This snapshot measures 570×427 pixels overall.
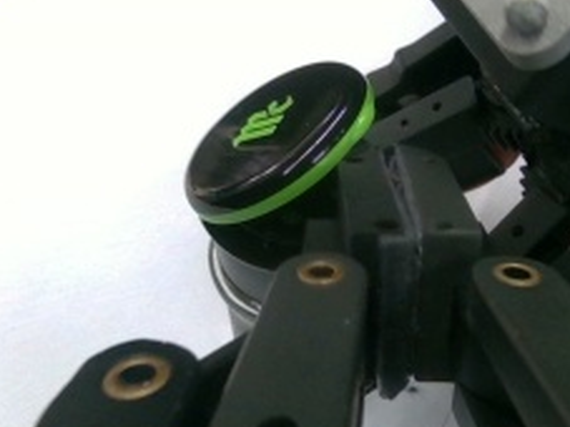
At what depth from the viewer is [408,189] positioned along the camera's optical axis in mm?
96

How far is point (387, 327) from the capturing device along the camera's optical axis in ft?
0.29

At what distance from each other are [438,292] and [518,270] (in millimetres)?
14

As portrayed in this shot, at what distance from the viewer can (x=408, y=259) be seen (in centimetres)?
8.5

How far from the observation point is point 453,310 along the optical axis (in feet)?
0.28

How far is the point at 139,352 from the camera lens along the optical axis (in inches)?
2.67

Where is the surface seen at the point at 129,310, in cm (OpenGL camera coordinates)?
(-5.7, -3.7, -21.1)

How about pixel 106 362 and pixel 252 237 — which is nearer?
pixel 106 362

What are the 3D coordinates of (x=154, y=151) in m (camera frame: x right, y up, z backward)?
(-0.058, 0.027, -0.256)

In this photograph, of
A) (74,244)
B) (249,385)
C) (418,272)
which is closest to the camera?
(249,385)

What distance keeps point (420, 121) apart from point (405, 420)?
0.348 feet

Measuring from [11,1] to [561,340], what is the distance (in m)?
0.34

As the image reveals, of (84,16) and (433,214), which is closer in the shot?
(433,214)

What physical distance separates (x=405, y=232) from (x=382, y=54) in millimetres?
237

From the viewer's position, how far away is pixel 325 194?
129mm

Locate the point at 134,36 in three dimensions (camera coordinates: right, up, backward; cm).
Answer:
(-7.8, 9.3, -30.2)

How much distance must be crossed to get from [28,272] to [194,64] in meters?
0.13

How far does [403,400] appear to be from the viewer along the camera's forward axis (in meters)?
0.19

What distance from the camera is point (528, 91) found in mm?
94

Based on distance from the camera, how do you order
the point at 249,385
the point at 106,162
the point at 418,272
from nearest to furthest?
1. the point at 249,385
2. the point at 418,272
3. the point at 106,162

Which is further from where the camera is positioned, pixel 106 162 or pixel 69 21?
pixel 69 21

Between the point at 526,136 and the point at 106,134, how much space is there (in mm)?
194

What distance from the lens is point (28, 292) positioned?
0.21 m
